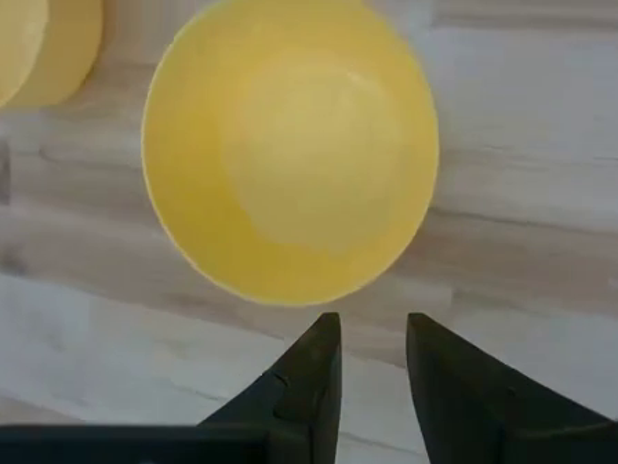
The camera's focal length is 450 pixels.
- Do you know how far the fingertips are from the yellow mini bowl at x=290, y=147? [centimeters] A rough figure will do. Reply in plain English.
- From the fingertips, the distance to the yellow mini bowl at x=290, y=147 comes to 13 centimeters.
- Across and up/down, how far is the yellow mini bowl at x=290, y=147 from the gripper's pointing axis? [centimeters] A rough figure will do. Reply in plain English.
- To line the gripper up with the yellow mini bowl at x=290, y=147 in its own frame, it should move 3 centimeters to the left and 3 centimeters up.
